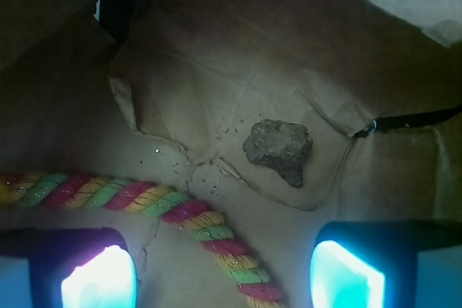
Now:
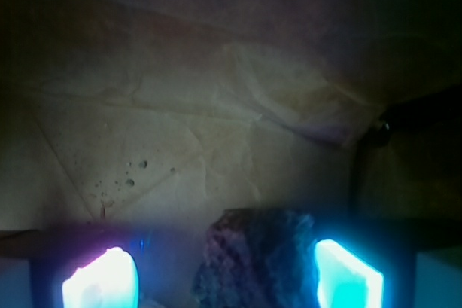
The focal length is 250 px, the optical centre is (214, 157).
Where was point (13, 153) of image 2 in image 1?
[183, 94]
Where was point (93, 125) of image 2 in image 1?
[226, 90]
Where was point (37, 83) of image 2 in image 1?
[201, 59]
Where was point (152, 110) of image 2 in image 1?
[257, 90]
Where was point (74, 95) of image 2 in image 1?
[219, 71]
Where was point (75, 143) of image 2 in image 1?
[215, 97]
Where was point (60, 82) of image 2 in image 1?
[214, 62]
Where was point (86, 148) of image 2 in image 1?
[220, 102]
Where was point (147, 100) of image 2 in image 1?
[256, 85]
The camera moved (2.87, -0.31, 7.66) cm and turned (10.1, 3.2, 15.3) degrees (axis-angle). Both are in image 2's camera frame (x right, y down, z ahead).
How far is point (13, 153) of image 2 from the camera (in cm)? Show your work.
In image 1: (183, 94)
Lens distortion: too large to triangulate
Estimated depth ≈ 7.1 cm
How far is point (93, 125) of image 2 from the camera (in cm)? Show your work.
In image 1: (226, 90)
Lens distortion: small
With the camera's turn undone = (226, 90) rotated by (-10.1, -3.2, -15.3) degrees = (200, 136)
Shift in x = 200 - 93 = 107 px
Pixels from centre = 200 - 214 = -14 px
Depth = (focal length * move right - pixels from centre * move ahead) / shift = (250 * 2.87 - (-14) * 7.66) / 107 = (717.5 - (-107.24)) / 107 = 824.74 / 107 = 7.7 cm
